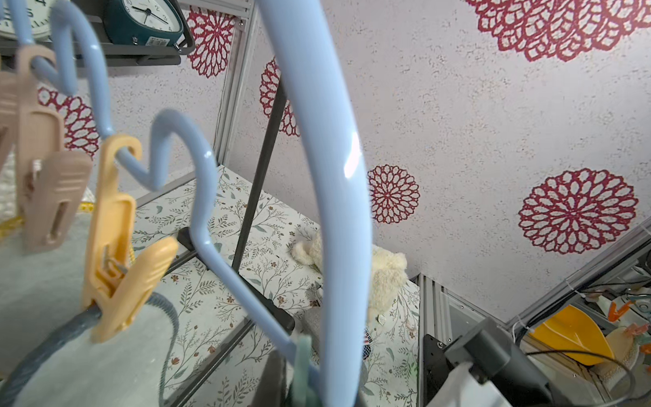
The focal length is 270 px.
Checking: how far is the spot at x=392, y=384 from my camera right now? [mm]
roughly 529 mm
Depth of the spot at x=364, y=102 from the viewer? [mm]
roughly 731 mm
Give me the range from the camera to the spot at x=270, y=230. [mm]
roughly 704 mm
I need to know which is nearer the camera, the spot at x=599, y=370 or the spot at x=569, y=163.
the spot at x=569, y=163
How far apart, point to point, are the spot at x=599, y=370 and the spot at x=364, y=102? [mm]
roughly 1040 mm
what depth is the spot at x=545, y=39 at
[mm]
roughly 572 mm
